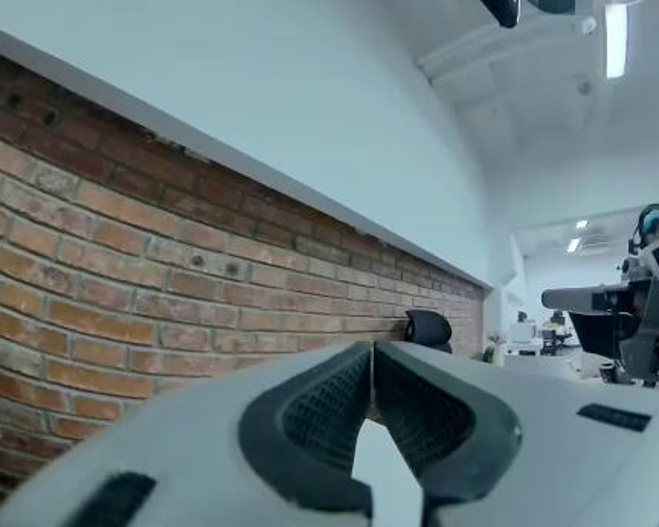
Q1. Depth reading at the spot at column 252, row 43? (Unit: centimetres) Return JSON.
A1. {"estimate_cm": 44.4}

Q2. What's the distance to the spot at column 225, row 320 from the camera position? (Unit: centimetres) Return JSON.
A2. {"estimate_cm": 55.8}

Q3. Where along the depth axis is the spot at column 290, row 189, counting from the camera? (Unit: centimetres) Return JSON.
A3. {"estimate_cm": 60.1}

